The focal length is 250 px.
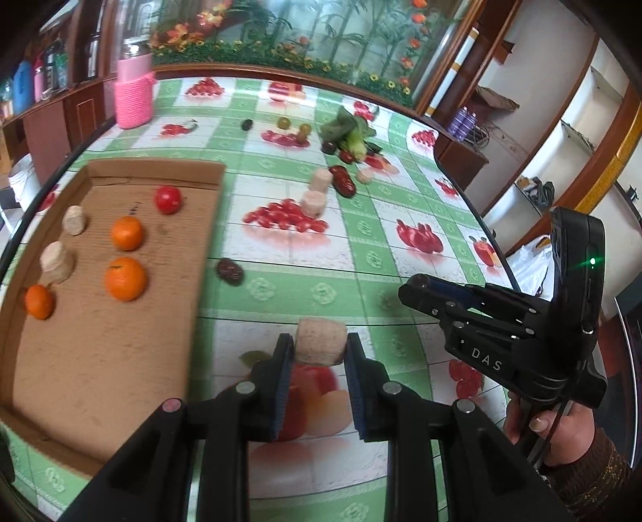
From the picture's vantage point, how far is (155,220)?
207 millimetres

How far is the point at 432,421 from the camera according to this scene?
2.39 inches

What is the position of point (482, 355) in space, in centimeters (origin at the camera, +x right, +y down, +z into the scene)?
(8.9, 4.2, 10.7)

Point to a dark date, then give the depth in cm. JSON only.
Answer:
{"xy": [230, 271], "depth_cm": 19.5}

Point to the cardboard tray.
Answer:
(100, 361)

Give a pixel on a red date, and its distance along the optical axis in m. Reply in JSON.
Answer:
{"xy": [343, 181], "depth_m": 0.310}

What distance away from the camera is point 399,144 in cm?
53.6

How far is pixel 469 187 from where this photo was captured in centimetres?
144.4

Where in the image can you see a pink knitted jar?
(135, 94)

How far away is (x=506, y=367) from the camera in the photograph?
3.67 inches

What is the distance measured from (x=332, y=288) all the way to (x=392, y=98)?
1.388 meters

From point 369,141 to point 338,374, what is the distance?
1.652 feet

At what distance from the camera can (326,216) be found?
28.9 cm

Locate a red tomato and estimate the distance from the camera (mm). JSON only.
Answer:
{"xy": [168, 200], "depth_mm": 201}

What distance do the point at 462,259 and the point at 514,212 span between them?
1183 mm

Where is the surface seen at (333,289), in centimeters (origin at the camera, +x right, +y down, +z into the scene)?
(1.5, 1.2, 23.2)

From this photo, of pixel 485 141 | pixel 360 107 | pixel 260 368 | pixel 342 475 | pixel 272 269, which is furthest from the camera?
pixel 485 141

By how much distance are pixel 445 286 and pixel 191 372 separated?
207 mm

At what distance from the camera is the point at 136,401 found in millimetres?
122

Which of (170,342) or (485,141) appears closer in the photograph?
(170,342)

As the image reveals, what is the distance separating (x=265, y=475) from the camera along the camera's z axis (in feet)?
0.414
